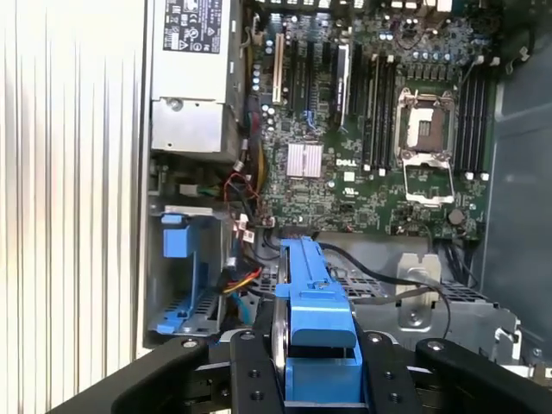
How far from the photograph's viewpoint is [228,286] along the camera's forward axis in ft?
0.940

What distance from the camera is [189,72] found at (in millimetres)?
296

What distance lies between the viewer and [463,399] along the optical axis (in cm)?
9.1

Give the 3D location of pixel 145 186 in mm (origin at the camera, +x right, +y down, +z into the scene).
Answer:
(-120, -20, 305)

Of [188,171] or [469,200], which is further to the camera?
[469,200]

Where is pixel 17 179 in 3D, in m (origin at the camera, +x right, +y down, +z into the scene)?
(-0.369, -0.041, 0.474)

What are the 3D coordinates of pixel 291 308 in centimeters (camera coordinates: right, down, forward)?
(0.4, 3.0, 10.1)

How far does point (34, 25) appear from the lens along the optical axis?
461mm

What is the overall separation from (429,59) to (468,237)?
0.243 meters

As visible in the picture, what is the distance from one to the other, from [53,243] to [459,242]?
1.889 ft

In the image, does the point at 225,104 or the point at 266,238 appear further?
the point at 266,238

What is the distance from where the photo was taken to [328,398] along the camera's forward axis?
9.1 cm

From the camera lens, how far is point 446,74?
17.14 inches

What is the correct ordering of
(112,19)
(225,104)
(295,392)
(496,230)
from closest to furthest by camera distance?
(295,392)
(225,104)
(496,230)
(112,19)

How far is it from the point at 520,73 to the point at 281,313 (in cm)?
46.0

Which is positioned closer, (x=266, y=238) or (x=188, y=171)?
(x=188, y=171)

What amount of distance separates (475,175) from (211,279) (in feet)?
1.215

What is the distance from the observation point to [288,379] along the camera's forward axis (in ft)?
0.299

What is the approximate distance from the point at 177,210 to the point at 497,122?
418 millimetres

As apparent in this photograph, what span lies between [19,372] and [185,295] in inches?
11.86

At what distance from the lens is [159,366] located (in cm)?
8.5

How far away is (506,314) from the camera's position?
33.1 centimetres

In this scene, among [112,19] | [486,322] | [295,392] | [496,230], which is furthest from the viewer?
[112,19]
